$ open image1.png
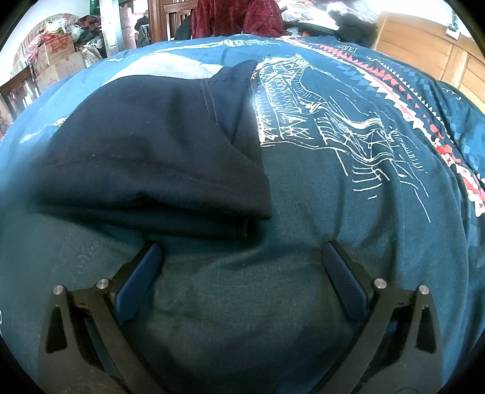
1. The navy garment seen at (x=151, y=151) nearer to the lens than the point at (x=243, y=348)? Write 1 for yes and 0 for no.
0
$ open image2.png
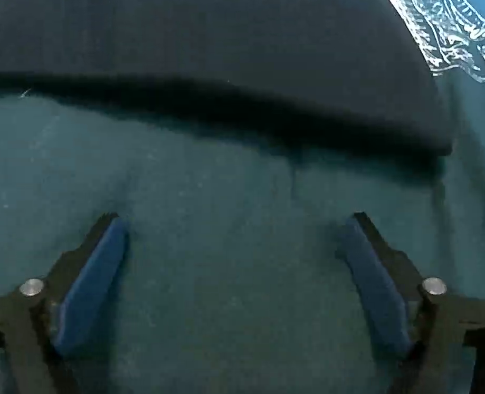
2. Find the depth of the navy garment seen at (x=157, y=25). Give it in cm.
12.4 cm
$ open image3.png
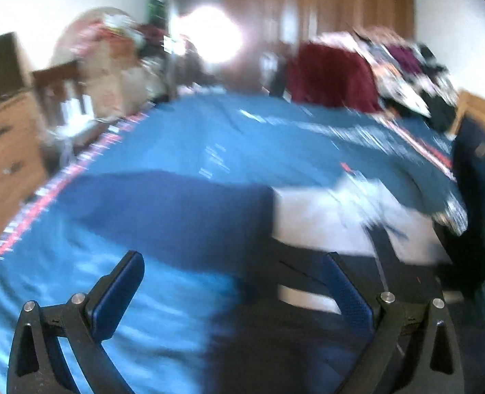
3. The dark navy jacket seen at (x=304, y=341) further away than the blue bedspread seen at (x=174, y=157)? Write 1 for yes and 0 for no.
0
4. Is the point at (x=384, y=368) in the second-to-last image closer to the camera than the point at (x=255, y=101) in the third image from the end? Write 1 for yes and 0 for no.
1
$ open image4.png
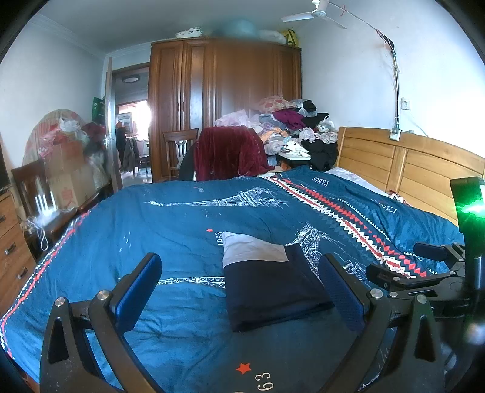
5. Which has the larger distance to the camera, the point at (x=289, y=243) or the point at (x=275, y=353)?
the point at (x=289, y=243)
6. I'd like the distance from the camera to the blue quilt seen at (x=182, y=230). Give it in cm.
74.4 cm
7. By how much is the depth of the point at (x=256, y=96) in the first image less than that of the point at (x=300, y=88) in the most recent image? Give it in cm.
187.4 cm
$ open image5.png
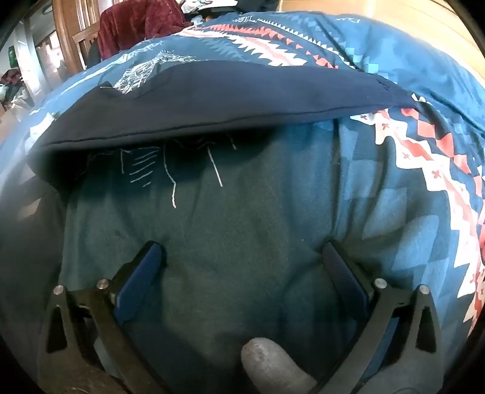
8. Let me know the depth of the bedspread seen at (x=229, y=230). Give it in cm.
10.8 cm
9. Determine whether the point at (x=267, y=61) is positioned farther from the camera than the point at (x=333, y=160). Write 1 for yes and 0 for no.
1
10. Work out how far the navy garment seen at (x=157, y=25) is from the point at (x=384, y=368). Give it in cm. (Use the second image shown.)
16.0 cm
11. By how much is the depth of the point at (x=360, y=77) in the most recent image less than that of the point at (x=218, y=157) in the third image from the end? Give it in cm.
34.3 cm
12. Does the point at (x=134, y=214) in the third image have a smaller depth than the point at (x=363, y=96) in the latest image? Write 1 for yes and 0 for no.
0
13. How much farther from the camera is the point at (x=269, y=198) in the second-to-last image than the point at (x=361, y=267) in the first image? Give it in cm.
98.6 cm
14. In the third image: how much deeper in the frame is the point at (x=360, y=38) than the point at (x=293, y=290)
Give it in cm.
101.3 cm
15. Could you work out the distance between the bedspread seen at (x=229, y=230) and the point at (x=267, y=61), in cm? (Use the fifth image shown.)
28.4 cm
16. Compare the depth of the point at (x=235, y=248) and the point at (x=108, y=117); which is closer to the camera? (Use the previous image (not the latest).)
the point at (x=235, y=248)
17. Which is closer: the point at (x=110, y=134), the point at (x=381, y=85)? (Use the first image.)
the point at (x=110, y=134)
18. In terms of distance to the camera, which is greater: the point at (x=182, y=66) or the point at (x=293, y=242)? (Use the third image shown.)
the point at (x=182, y=66)
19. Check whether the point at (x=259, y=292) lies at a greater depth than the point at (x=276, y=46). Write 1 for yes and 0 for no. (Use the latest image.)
0
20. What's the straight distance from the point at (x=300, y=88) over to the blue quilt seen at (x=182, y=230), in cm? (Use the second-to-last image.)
235.1 cm
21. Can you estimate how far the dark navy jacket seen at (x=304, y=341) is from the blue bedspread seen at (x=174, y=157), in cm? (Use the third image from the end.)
44.3 cm
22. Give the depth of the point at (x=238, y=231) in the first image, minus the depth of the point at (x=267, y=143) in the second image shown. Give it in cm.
-3.3 cm
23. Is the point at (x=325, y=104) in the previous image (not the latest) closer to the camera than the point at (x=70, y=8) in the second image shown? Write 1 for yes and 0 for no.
0
